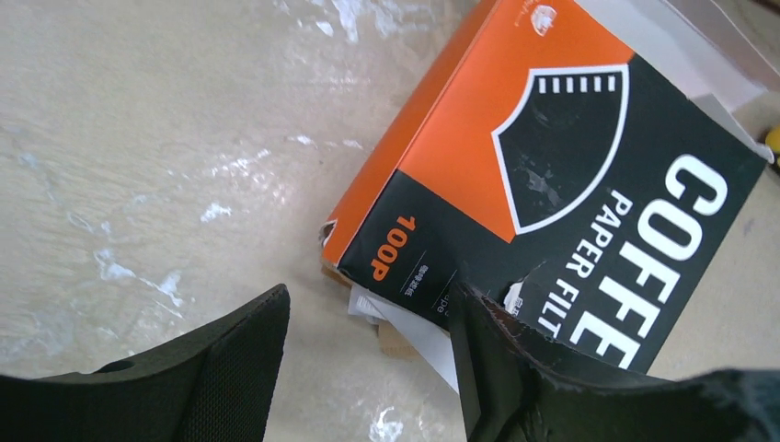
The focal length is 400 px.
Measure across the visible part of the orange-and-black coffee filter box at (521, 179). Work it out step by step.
Real size ≈ 13.8 cm
Edges: (406, 103), (691, 293)
Apparent size = √((691 − 406)² + (293 − 103)²) = 343 px
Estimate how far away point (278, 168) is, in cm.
18.2
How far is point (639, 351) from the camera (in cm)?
15.5
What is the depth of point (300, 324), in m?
0.184
